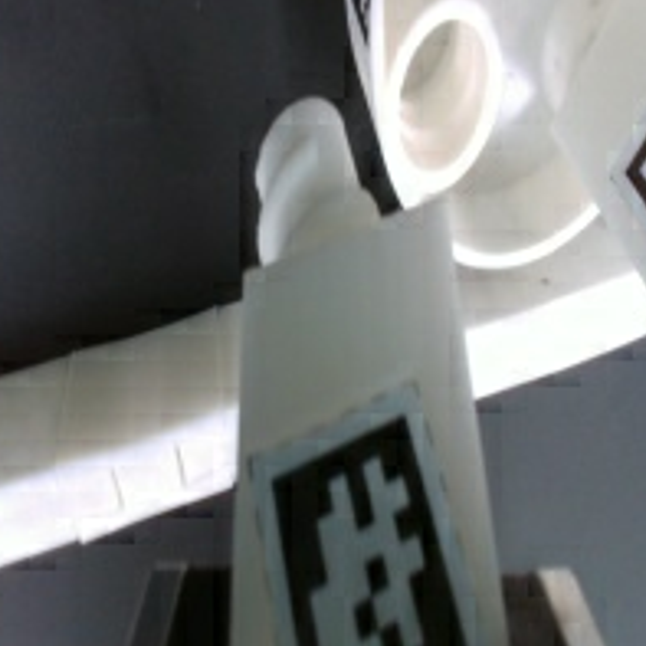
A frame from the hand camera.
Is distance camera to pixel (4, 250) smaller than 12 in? yep
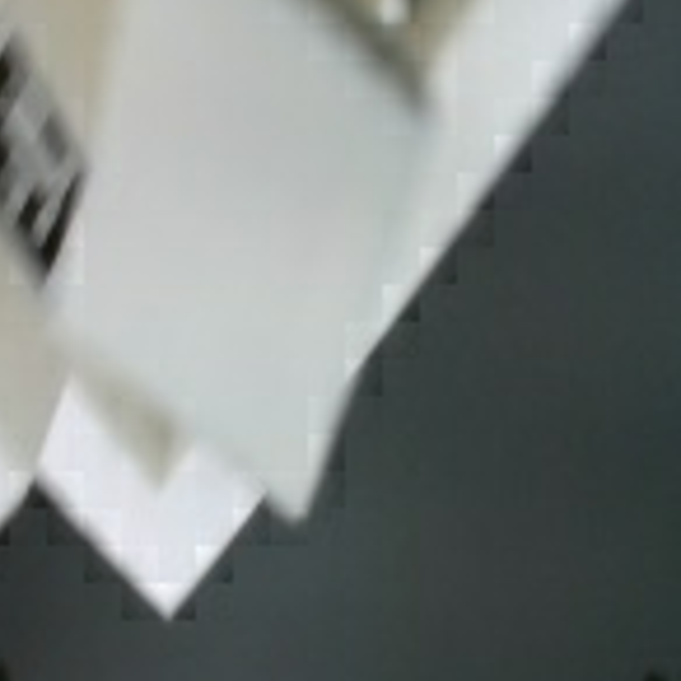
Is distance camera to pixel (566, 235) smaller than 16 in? yep
